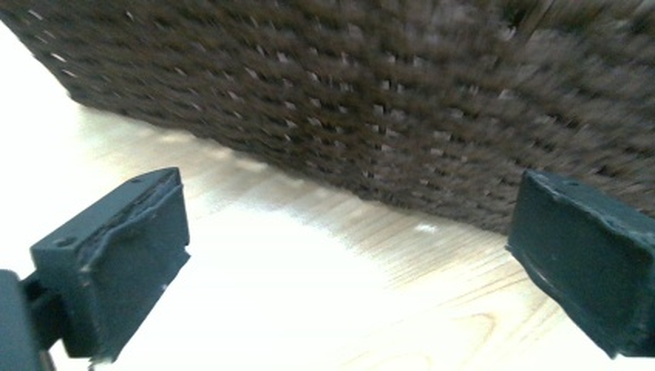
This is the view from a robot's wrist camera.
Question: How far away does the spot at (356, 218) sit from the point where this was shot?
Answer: Around 17.8cm.

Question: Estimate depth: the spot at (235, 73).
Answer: Around 13.7cm.

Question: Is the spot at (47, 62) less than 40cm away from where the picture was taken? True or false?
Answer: True.

